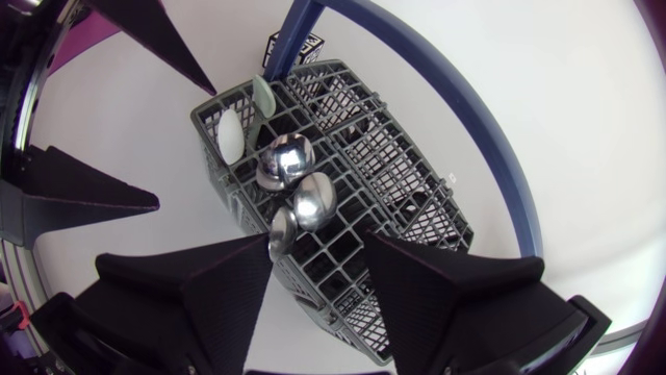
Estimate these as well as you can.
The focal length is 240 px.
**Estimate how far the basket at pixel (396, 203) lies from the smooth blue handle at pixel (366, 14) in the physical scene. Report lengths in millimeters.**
129

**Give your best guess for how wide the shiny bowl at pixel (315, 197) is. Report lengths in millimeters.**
23

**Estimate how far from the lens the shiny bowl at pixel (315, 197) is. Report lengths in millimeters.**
120

